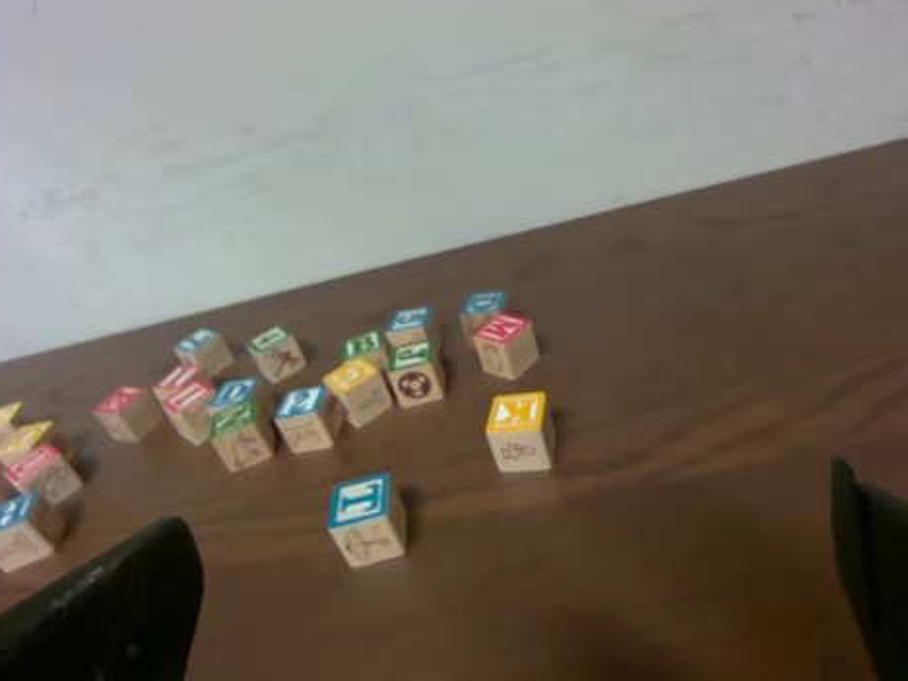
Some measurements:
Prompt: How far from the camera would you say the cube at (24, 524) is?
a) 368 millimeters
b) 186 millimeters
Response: a

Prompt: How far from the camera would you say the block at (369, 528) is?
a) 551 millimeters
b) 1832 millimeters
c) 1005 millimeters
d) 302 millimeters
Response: d

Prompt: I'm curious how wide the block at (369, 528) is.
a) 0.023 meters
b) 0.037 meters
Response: b

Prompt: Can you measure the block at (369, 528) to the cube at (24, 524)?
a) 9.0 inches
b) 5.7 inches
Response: a

